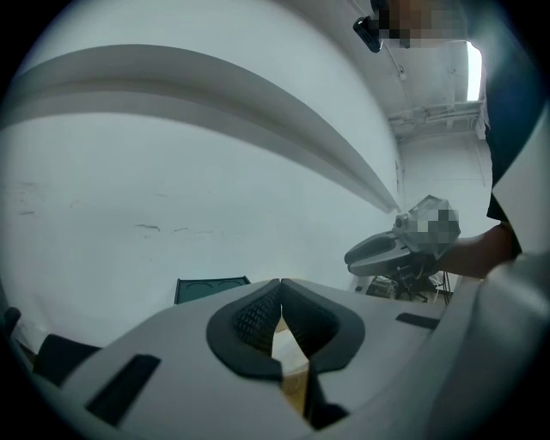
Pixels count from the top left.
[request] Tell me the distance from the viewpoint to pixel (x=216, y=261). (Unit: cm) Just the number.
[reply] 41.1
[request] does pixel (x=241, y=177) sit further than 100 centimetres away from the lens
(yes/no)
[reply] no
[request] Compute the depth of pixel (x=329, y=235) in camera coordinates. (Unit: cm) Just the number.
[reply] 76.4
[request] Tell me how far it is between pixel (x=235, y=176) and pixel (x=241, y=177). (Unit: cm) Just the number.
[reply] 2.2
[request] How far is it from pixel (x=337, y=186) over to pixel (x=216, y=261)? (Unit: cm) Just the number.
[reply] 79.2
